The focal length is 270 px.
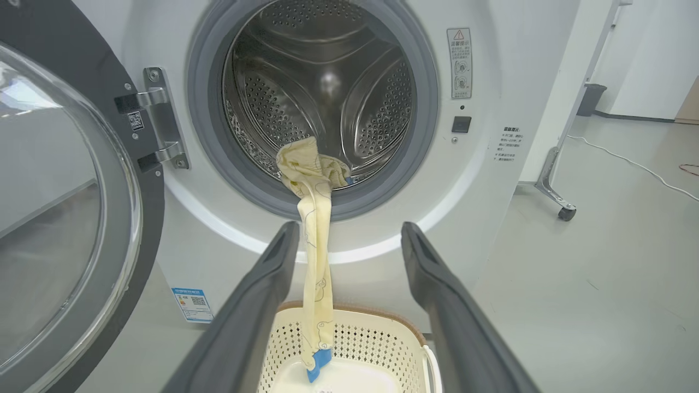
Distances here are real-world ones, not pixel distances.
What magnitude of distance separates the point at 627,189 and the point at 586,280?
34.94 inches

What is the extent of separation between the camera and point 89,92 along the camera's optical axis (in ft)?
0.80

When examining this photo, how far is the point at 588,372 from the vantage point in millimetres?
507

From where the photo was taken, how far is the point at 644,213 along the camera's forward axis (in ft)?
3.40

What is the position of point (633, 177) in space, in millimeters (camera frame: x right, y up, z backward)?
(1540, 76, -1363)

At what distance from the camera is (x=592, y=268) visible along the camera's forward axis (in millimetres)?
766

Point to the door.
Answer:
(60, 218)

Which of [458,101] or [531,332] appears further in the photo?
[531,332]

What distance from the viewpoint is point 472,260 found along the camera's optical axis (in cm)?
44.7

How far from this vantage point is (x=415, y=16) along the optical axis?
29.0cm

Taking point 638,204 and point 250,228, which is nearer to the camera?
point 250,228

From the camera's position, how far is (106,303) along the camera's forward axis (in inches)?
8.63

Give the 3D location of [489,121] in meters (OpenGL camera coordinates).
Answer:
(0.179, 0.087, -0.334)

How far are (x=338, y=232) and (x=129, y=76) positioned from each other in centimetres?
34.3

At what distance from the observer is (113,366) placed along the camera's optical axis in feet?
1.67

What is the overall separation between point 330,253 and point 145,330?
482 mm

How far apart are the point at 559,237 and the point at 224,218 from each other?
1.04 metres

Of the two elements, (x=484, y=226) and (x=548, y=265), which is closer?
(x=484, y=226)
